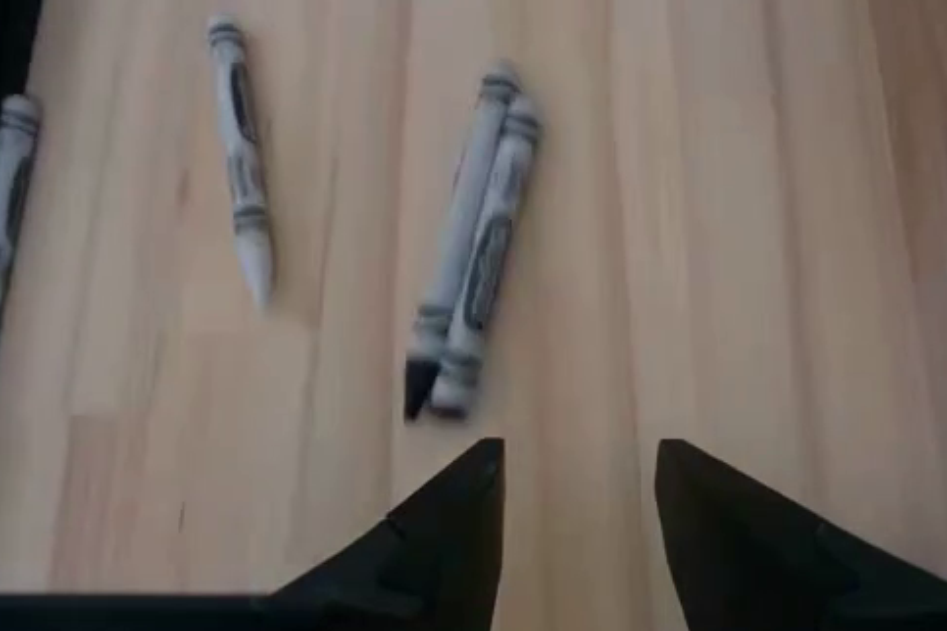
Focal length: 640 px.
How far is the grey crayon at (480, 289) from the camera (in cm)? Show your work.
Real span ≈ 7.8 cm
Endpoints: (447, 416), (531, 102)
Apparent span = √((531 − 447)² + (416 − 102)²) = 325 px
Distance = focal length × real span / apparent span = 640 × 7.8 / 325 = 15.4 cm
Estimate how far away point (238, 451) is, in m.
0.154
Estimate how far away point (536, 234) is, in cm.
15.1
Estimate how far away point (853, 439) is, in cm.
12.7
